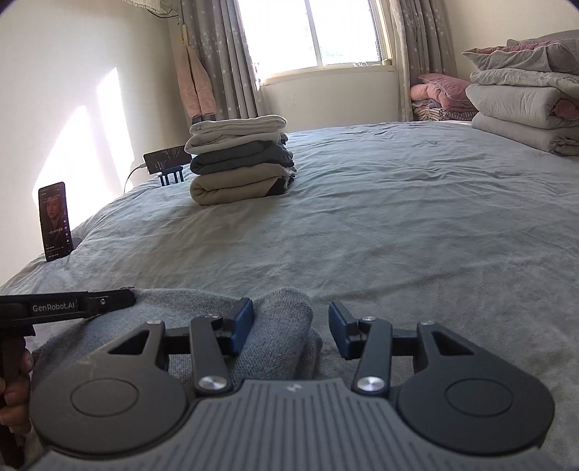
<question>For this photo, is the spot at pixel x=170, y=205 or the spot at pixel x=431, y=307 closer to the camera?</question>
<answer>Should be the spot at pixel x=431, y=307.</answer>
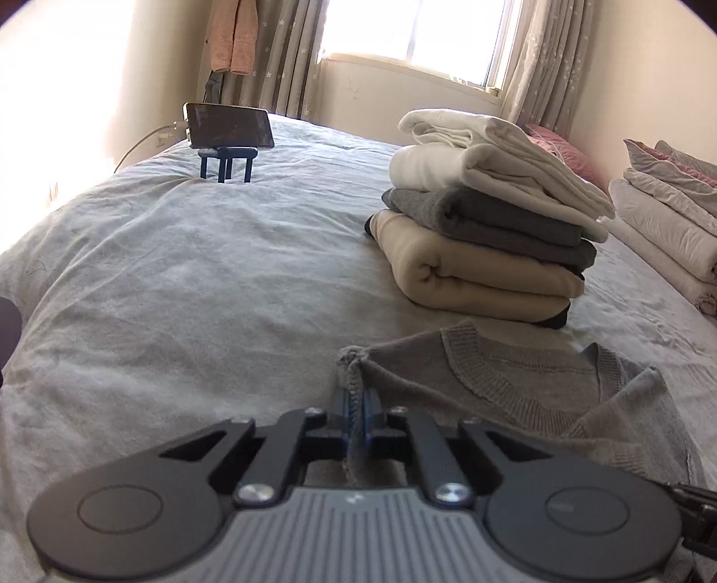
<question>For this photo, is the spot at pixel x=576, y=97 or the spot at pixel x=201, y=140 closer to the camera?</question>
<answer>Should be the spot at pixel x=201, y=140.</answer>
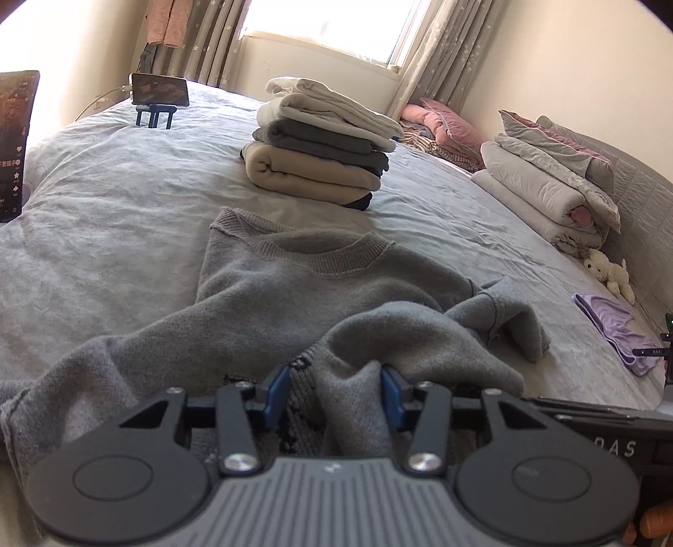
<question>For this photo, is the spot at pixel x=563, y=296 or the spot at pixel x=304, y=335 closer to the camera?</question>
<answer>Should be the spot at pixel x=304, y=335.</answer>
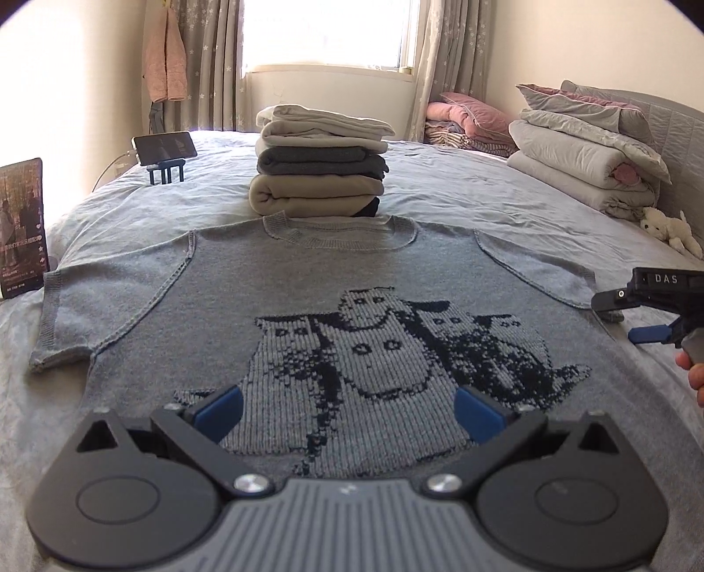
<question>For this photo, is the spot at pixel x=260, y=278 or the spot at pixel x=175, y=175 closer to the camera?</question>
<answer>Should be the spot at pixel x=260, y=278.</answer>
